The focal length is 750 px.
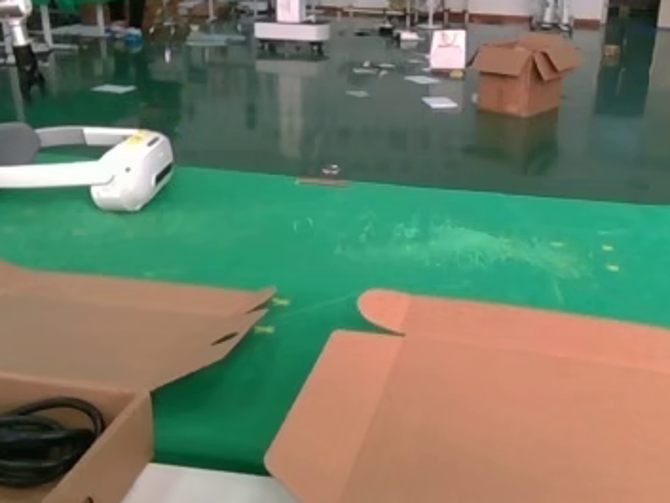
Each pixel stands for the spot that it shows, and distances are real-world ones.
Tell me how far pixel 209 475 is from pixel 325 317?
0.680 feet

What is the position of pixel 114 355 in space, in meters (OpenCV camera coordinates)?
(-0.163, 0.078, 0.589)

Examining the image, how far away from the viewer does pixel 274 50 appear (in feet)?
19.532

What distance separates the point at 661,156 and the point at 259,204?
3.034 m

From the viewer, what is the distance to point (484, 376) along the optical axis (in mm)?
475

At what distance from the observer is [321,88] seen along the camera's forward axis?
15.719 ft

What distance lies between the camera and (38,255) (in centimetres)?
82.2

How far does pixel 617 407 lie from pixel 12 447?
38.8 cm

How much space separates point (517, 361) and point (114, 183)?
0.570 m

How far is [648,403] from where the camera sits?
0.442 m

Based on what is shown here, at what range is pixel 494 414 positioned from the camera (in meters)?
0.441

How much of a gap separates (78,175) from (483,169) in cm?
260.4

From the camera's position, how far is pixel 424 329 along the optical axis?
535 mm

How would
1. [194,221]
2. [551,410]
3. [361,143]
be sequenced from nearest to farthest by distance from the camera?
[551,410], [194,221], [361,143]

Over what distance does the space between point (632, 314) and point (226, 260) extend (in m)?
0.416

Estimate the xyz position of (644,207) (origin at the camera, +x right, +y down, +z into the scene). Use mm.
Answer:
(403, -57, 926)

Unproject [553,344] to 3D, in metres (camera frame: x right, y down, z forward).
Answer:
(0.154, 0.066, 0.511)

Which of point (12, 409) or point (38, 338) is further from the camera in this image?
point (38, 338)

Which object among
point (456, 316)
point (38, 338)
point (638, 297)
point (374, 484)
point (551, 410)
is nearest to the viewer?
point (374, 484)

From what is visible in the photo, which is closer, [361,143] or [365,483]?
[365,483]

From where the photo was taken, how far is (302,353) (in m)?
0.632

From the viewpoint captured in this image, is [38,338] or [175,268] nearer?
[38,338]

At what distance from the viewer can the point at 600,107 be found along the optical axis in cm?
426.8
